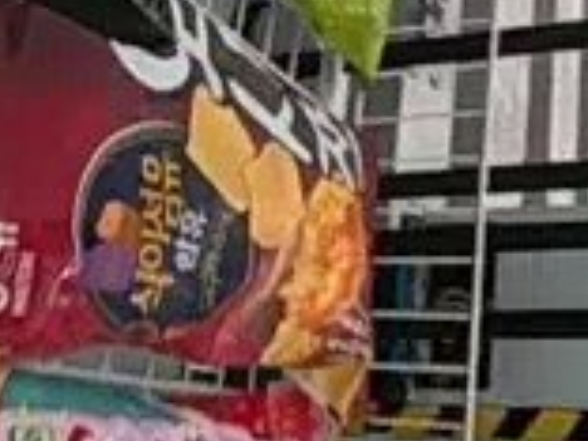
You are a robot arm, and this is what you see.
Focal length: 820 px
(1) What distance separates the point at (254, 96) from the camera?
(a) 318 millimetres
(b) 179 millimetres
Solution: (a) 318 millimetres
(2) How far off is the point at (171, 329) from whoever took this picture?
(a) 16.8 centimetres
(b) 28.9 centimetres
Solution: (b) 28.9 centimetres
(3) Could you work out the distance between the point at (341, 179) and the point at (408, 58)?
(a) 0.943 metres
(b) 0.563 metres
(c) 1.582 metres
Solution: (c) 1.582 metres
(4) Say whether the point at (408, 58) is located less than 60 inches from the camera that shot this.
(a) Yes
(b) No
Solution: (b) No
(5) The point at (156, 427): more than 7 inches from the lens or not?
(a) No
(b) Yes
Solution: (b) Yes
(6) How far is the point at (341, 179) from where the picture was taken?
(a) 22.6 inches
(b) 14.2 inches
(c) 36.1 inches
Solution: (b) 14.2 inches
